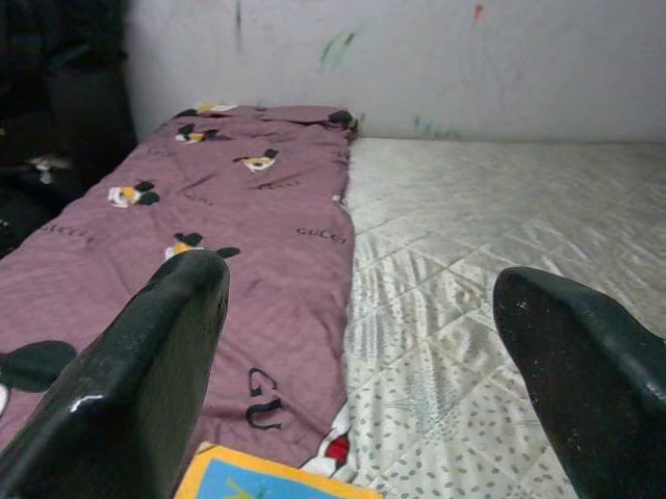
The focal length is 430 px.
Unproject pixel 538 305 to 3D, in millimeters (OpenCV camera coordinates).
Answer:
(41, 11, 84)

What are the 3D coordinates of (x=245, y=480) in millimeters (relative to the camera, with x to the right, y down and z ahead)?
(-83, 216, 393)

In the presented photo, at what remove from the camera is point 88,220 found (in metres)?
0.86

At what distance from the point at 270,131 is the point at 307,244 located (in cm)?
63.0

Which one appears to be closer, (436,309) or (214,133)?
(436,309)

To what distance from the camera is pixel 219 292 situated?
0.308 feet

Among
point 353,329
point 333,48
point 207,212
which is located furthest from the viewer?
point 333,48

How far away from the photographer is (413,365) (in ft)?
1.83

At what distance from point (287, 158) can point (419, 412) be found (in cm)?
79.7

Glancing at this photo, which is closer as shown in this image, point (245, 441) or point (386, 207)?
point (245, 441)

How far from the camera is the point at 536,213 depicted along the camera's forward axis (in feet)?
3.11

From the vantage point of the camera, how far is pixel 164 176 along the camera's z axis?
103.3 centimetres

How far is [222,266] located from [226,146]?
117.7 cm

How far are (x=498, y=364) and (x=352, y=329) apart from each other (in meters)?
0.20

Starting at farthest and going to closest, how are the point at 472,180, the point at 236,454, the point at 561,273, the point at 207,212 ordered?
the point at 472,180 > the point at 207,212 > the point at 561,273 > the point at 236,454

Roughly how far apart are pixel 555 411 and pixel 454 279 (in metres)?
0.67

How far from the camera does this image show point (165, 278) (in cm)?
8.1

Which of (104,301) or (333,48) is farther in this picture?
(333,48)

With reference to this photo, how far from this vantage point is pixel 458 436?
46.9 centimetres

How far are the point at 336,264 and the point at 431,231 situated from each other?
0.25 m

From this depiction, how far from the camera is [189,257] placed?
91 millimetres

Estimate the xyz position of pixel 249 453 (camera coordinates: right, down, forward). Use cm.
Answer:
(-8.5, 20.4, 41.9)

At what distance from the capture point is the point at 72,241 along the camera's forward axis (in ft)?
2.58
